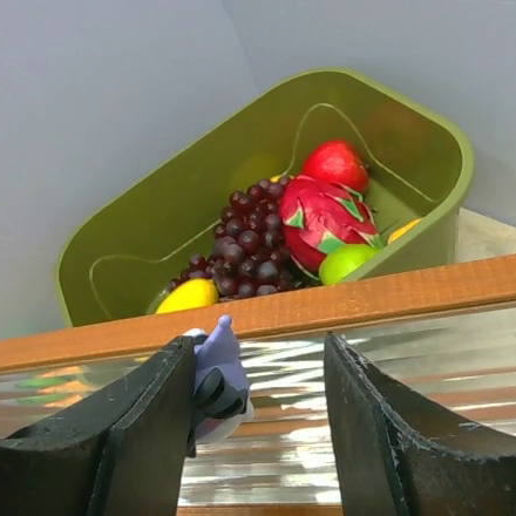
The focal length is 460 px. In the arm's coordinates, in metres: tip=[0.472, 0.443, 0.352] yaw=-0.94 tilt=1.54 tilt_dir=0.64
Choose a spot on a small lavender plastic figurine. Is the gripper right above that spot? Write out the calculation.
Small lavender plastic figurine: at (222, 384)
Going straight down, the gripper lands at: (294, 393)
Error right in the image ≈ -0.012 m
Error up in the image ≈ -0.013 m
Image right, in the arm's axes = (cos(yaw), sin(yaw)) = (cos(-0.94), sin(-0.94)) = (0.590, -0.808)
Image up, in the arm's axes = (-sin(yaw), cos(yaw)) = (0.808, 0.590)
Move = error right * image right + error up * image up = -0.012 * (0.590, -0.808) + (-0.013) * (0.808, 0.590) = (-0.018, 0.002) m
Goal = tip + move = (0.472, 0.443) + (-0.018, 0.002) = (0.454, 0.445) m
Distance to move = sqrt((-0.018)^2 + 0.002^2) = 0.018 m
Lined up (within 0.02 m)? 0.018 < 0.02, so yes
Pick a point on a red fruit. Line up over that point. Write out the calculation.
Red fruit: at (334, 163)
Going straight down, the gripper lands at: (294, 393)
Error right in the image ≈ 0.011 m
Error up in the image ≈ 0.347 m
Image right, in the arm's axes = (cos(yaw), sin(yaw)) = (cos(-0.94), sin(-0.94)) = (0.590, -0.808)
Image up, in the arm's axes = (-sin(yaw), cos(yaw)) = (0.808, 0.590)
Move = error right * image right + error up * image up = 0.011 * (0.590, -0.808) + 0.347 * (0.808, 0.590) = (0.287, 0.196) m
Goal = tip + move = (0.472, 0.443) + (0.287, 0.196) = (0.759, 0.639) m
Distance to move = sqrt(0.287^2 + 0.196^2) = 0.348 m
Lined up before moving (within 0.02 m)? 0.348 >= 0.02, so no
